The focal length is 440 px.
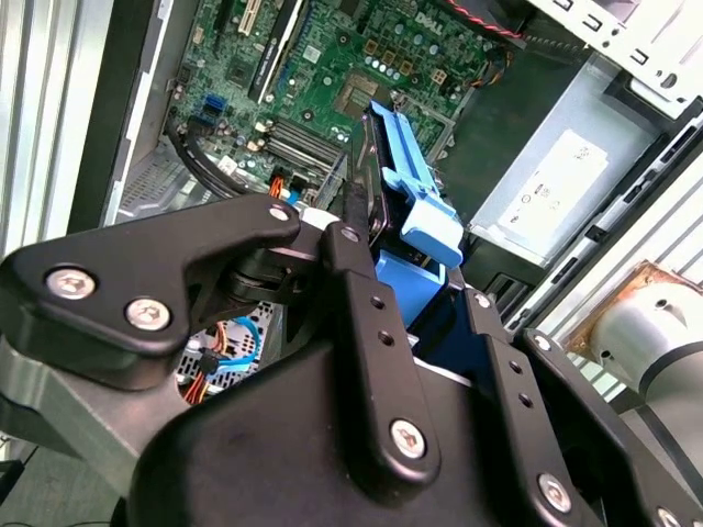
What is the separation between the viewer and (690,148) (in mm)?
284

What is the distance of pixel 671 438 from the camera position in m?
0.481

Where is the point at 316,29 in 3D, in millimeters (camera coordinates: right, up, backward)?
(-29, 203, -377)

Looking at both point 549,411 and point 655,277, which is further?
point 655,277

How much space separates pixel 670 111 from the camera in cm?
27.1

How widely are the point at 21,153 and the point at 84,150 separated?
253 mm

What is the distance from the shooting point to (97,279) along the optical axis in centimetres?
6.7

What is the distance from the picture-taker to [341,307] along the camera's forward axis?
0.088 metres

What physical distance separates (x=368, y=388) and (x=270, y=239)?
1.76 inches

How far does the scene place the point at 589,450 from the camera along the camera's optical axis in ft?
0.310

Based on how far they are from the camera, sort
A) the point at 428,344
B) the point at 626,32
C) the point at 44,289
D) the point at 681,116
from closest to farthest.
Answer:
the point at 44,289 < the point at 428,344 < the point at 626,32 < the point at 681,116

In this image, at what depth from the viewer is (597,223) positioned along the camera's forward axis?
0.316m

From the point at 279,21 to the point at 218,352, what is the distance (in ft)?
0.897

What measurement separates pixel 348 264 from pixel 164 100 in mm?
365

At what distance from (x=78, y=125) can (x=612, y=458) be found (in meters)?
0.510

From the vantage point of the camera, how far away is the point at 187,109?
40.9cm

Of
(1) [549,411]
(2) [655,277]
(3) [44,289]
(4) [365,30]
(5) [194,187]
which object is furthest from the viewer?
(2) [655,277]

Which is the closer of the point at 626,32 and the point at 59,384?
the point at 59,384

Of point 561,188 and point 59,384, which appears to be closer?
point 59,384

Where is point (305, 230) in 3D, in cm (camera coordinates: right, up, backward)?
(-1.2, 0.8, -11.6)

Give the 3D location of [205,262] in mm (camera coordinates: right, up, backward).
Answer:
(-28, 0, -85)

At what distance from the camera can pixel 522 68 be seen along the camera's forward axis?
34.2 centimetres
